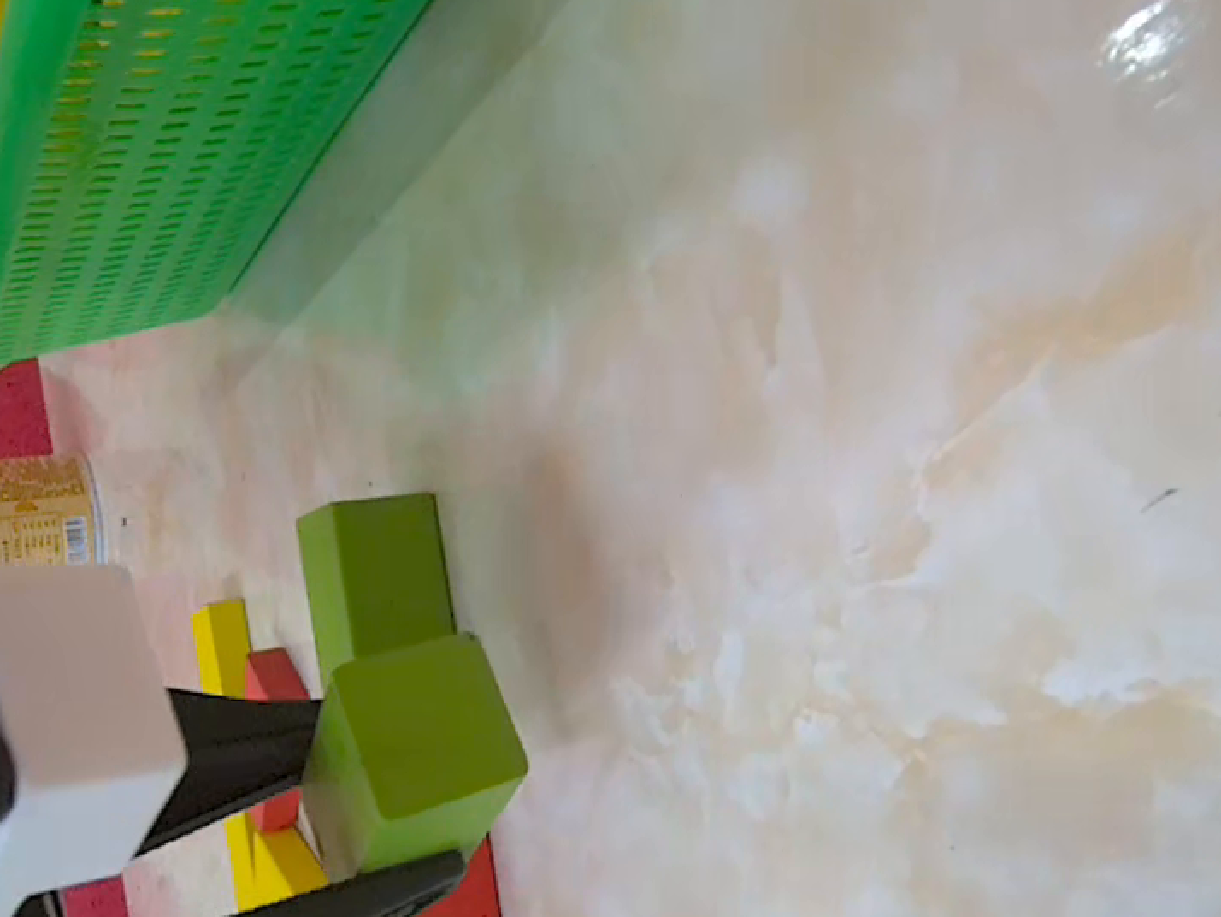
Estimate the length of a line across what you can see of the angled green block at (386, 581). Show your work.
Actual size ≈ 3.6 cm
Edges: (309, 594), (447, 571)
Size in pixels = sqrt((447 - 309)^2 + (594 - 571)^2) = 140 px
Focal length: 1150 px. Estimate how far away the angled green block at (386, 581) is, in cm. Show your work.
Depth = focal length * actual size / size in pixels = 1150 * 3.6 / 140 = 29.6 cm
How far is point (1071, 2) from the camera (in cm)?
15.1
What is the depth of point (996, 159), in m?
0.16
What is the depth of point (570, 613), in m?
0.26
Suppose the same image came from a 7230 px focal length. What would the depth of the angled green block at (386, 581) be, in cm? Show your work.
Depth = focal length * actual size / size in pixels = 7230 * 3.6 / 140 = 185.9 cm
